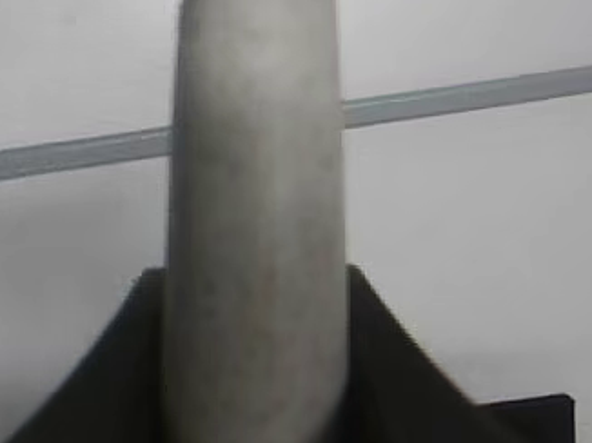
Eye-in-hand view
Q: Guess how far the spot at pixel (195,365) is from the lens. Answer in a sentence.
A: Relative to the camera, the spot at pixel (195,365) sits at a depth of 8.8 cm.
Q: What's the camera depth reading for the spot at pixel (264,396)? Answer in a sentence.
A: Relative to the camera, the spot at pixel (264,396) sits at a depth of 8.6 cm.
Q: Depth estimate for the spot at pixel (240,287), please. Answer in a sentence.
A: Relative to the camera, the spot at pixel (240,287) sits at a depth of 8.5 cm.
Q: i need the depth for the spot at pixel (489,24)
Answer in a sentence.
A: Seen from the camera, the spot at pixel (489,24) lies at a depth of 27.7 cm.
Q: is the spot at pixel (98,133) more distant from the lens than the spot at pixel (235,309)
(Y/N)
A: Y
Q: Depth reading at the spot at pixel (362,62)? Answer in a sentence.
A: As far as I can tell, the spot at pixel (362,62) is 27.3 cm from the camera.
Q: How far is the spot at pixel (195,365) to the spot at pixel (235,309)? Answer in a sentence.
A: The distance of the spot at pixel (195,365) from the spot at pixel (235,309) is about 0.7 cm.
